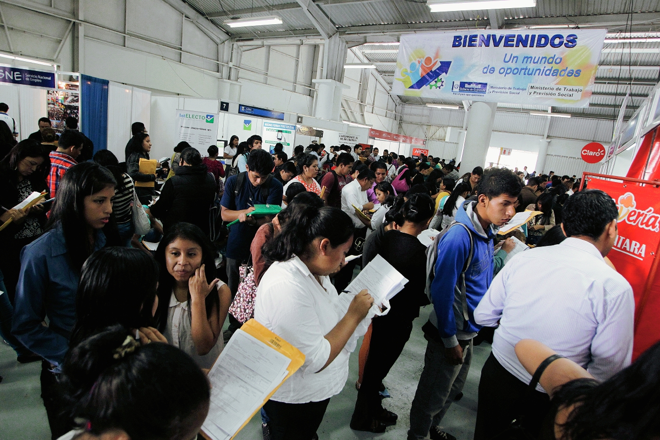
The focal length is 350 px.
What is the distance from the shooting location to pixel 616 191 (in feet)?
8.26

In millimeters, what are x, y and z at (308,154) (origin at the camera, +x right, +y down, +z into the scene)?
(-237, -712, 3811)

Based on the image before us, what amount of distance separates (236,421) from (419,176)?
19.0ft

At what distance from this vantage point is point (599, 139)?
19156 mm

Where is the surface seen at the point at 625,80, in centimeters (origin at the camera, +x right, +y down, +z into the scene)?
(1223, -578, 1446)

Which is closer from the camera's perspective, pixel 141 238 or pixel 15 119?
pixel 141 238

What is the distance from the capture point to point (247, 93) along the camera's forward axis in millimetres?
14797

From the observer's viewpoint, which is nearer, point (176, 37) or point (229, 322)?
point (229, 322)

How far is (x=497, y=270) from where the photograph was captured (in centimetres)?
271

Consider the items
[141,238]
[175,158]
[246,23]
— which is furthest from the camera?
[246,23]

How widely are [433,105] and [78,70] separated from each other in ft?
63.9

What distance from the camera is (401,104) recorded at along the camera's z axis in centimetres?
2498

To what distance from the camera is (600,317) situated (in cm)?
117

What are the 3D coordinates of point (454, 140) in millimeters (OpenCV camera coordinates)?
(8484, -5436, 23859)

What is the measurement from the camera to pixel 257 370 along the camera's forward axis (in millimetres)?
994

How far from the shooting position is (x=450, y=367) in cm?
186

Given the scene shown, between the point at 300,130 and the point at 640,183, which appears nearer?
the point at 640,183

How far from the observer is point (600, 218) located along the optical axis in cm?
135

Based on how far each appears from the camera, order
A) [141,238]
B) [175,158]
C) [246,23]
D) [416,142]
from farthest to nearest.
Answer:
[416,142] → [246,23] → [175,158] → [141,238]

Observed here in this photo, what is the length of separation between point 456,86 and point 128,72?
1007cm

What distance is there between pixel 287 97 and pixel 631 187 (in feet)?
50.4

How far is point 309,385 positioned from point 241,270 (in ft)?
3.70

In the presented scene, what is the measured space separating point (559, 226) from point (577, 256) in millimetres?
1385
